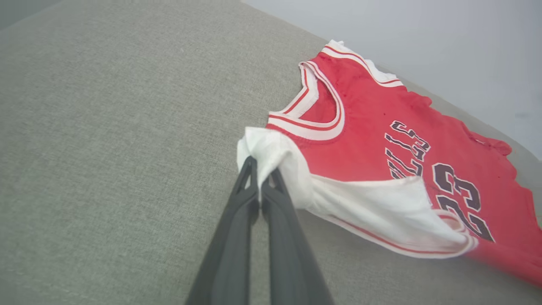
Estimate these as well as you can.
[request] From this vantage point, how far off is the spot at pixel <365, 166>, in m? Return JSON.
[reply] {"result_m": 0.238}
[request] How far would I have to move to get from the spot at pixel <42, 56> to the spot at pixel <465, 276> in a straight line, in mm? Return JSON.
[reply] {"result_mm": 512}
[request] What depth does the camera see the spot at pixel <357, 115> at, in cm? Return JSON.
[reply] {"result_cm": 29.1}
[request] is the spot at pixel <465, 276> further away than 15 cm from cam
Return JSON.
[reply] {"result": true}
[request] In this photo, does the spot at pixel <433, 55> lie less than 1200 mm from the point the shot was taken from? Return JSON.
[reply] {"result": true}
